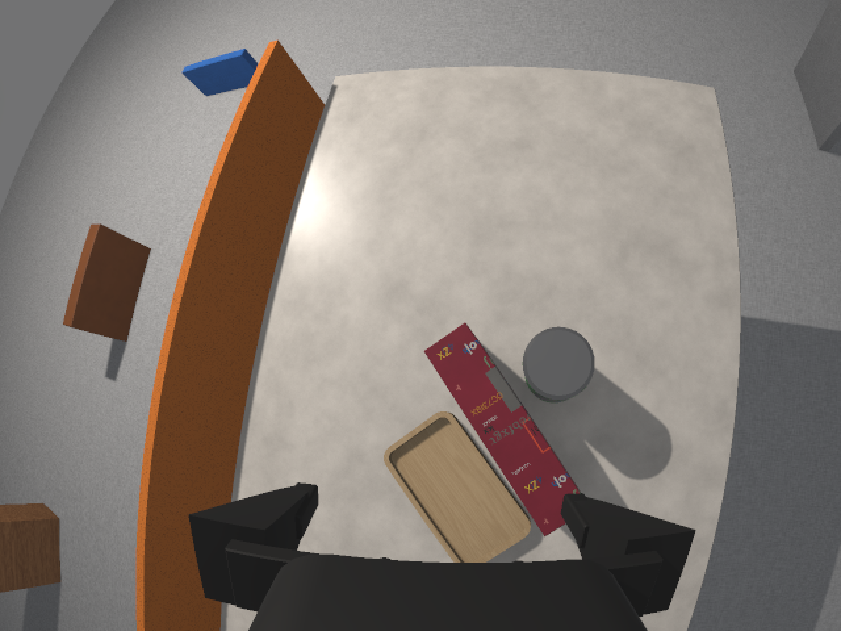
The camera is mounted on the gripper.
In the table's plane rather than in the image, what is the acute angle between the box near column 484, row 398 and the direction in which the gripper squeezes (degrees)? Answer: around 54°
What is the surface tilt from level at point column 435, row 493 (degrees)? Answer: around 0°
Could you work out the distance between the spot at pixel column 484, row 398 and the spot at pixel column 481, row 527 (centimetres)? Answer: around 20 cm
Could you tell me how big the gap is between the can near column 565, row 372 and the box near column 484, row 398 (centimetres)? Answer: around 2 cm
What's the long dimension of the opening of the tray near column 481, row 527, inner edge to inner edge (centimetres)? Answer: around 18 cm
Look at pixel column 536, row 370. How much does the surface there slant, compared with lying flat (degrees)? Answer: around 0°
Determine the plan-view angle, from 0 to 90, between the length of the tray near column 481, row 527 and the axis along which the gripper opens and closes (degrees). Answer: around 51°
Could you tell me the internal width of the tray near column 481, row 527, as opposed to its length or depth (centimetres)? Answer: around 9 cm
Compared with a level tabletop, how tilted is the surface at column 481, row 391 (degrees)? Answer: around 0°
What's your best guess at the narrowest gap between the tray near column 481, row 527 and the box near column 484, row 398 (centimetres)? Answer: around 2 cm
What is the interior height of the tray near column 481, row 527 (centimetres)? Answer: around 1 cm
